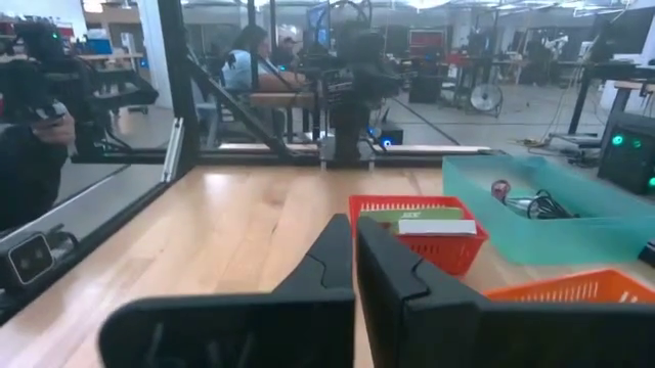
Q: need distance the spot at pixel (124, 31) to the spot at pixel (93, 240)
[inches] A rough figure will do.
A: 171
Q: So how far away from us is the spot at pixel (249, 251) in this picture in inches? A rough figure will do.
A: 17
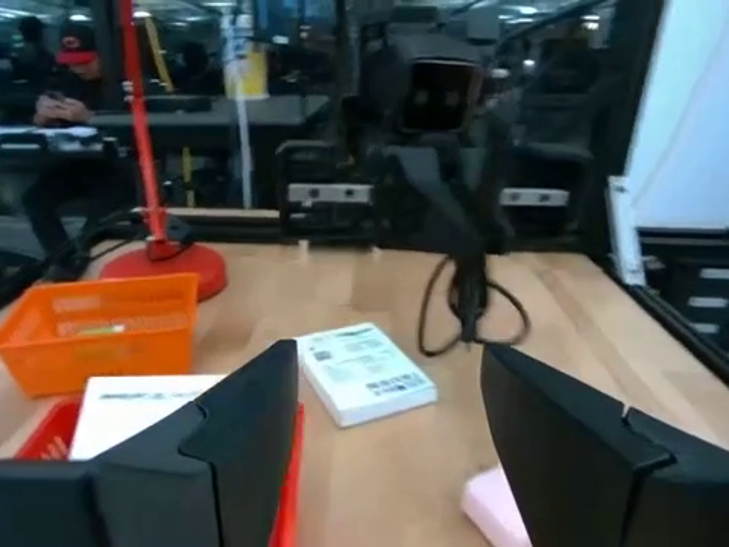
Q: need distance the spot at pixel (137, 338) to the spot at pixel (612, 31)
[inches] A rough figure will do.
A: 26
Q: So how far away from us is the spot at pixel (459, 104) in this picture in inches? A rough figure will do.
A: 12
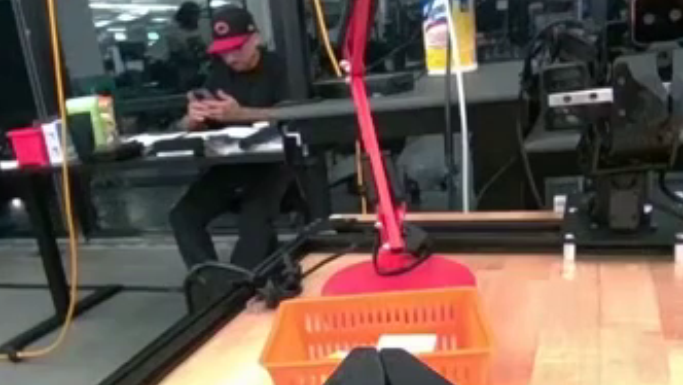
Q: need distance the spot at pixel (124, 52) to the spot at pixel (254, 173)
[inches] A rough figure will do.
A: 61
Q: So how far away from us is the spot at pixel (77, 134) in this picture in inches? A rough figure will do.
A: 95
